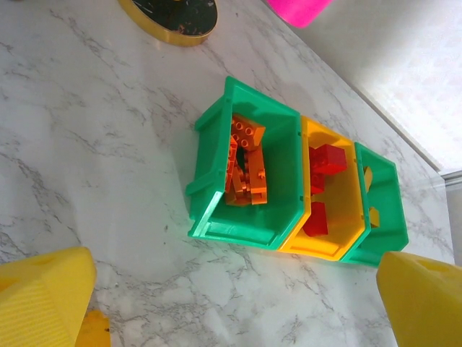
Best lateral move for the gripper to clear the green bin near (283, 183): left.
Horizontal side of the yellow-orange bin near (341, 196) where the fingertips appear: left
